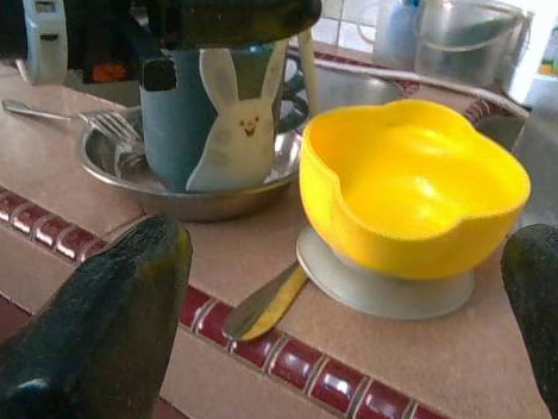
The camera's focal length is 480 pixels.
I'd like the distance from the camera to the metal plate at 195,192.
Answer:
About 27.5 cm
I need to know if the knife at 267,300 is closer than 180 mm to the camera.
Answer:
No
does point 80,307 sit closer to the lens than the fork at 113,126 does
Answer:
Yes
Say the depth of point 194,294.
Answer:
About 23.6 cm
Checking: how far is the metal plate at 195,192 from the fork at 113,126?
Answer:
About 9.3 cm
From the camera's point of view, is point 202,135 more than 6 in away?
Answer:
Yes
